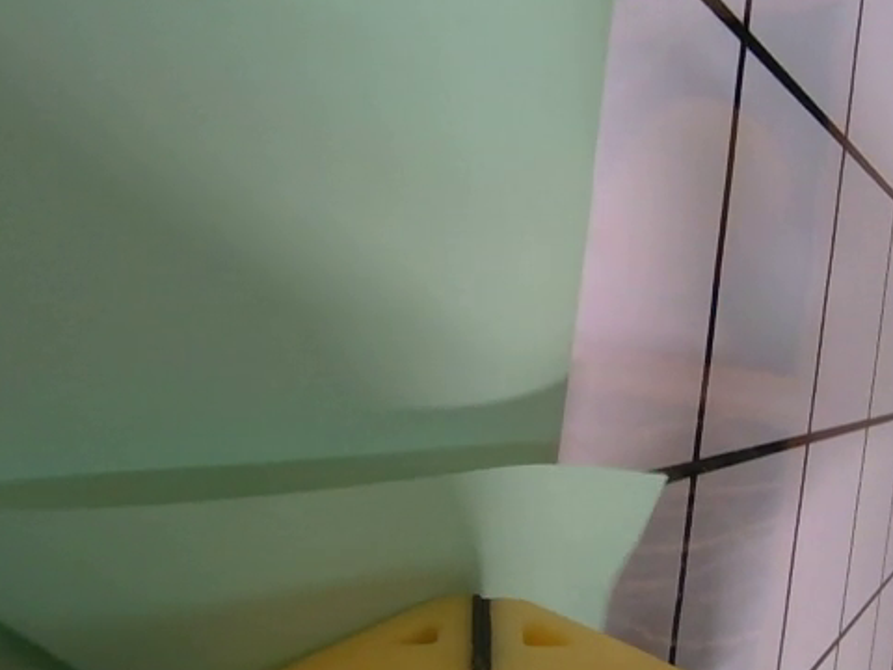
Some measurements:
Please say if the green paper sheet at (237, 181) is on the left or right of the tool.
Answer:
Left.
